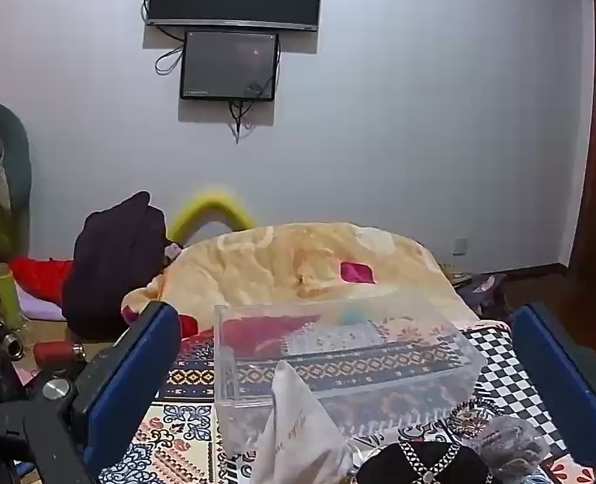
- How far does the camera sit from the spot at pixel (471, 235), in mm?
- 2054 mm
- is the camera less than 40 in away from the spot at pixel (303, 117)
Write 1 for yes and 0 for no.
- 0
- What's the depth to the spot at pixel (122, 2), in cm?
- 138.1 cm
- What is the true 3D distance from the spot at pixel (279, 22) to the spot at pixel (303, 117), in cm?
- 43.1 cm
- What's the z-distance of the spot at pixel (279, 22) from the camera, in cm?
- 146.4 cm
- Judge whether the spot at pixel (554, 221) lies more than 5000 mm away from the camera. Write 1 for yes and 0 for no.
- 0
